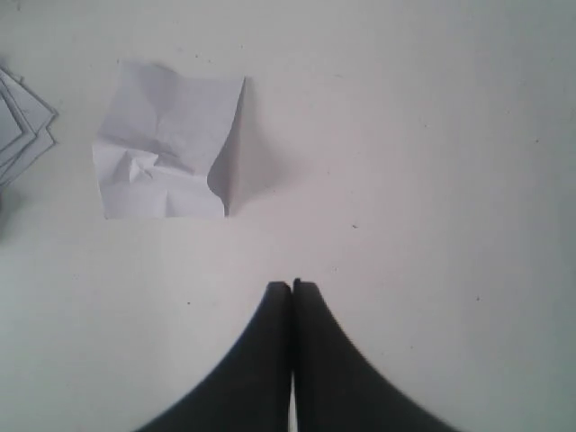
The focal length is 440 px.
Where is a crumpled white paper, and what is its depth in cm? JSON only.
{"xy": [166, 143], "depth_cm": 36.0}
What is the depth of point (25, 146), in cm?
39.4
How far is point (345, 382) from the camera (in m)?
0.072
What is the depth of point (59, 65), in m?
0.403
